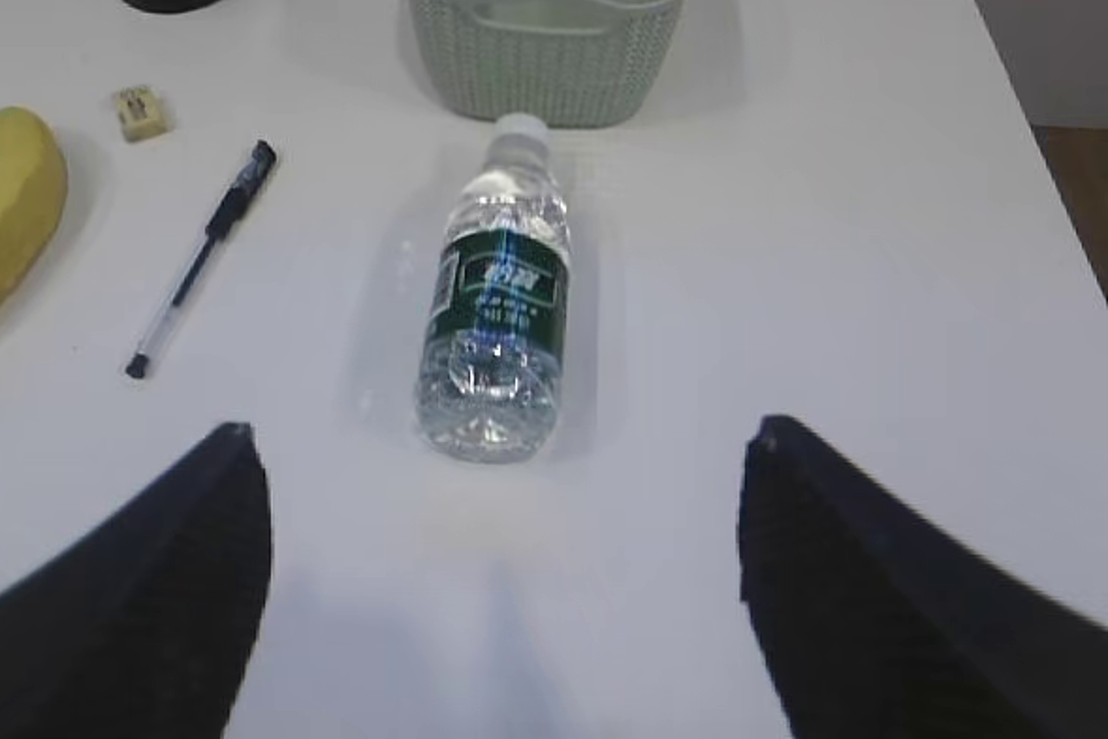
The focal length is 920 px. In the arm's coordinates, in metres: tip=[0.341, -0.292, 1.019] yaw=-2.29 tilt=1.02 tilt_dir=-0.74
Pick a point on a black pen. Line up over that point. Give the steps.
Black pen: at (232, 207)
Where the gripper would land: (470, 725)
Gap right in the picture ≈ -0.123 m
Gap up in the picture ≈ 0.241 m
Picture right, in the arm's axes = (cos(yaw), sin(yaw)) = (cos(-2.29), sin(-2.29)) = (-0.659, -0.752)
Picture up, in the arm's axes = (-sin(yaw), cos(yaw)) = (0.752, -0.659)
Move = gap right × picture right + gap up × picture up = -0.123 × (-0.659, -0.752) + 0.241 × (0.752, -0.659) = (0.262, -0.066) m
New position = tip + move = (0.341, -0.292) + (0.262, -0.066) = (0.603, -0.358) m
Length of the move = √(0.262² + (-0.066)²) = 0.270 m
Lined up to begin with (within 0.02 m)? 0.270 ≥ 0.02, so no
